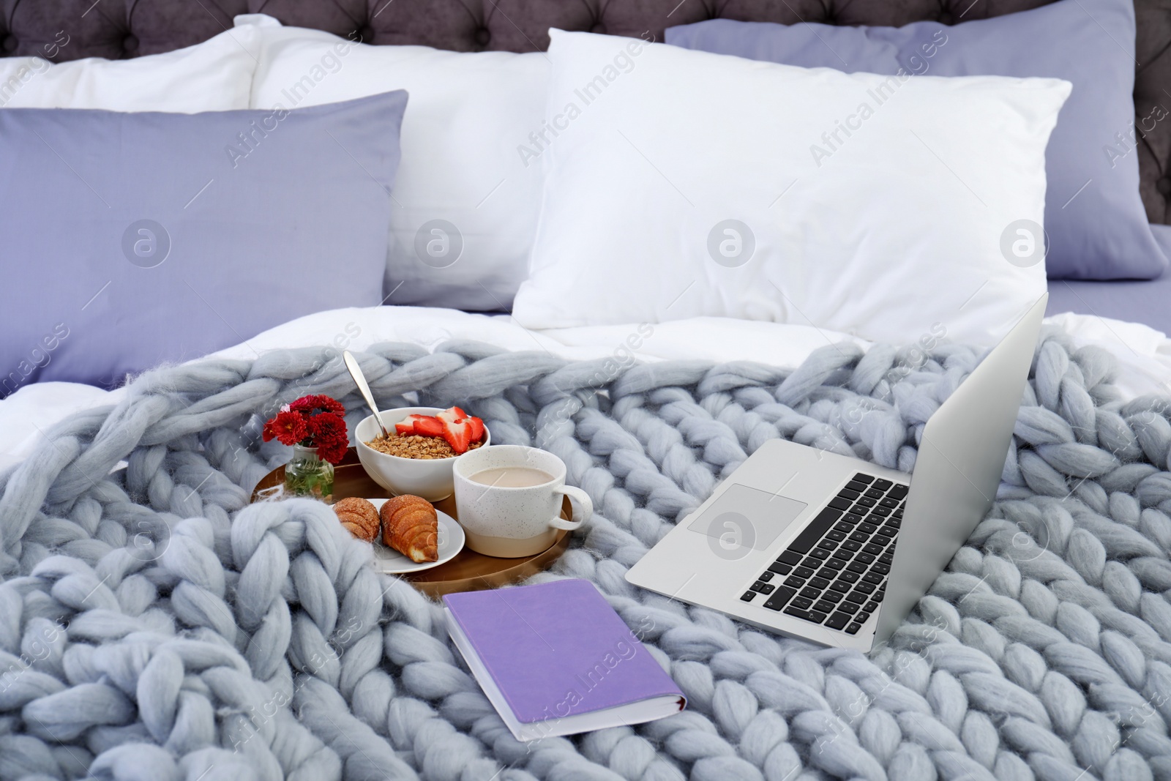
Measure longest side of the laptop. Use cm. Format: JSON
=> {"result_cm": 35.5}
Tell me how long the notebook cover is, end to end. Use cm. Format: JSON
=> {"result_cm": 20.0}
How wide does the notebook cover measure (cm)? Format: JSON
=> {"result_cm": 11.6}
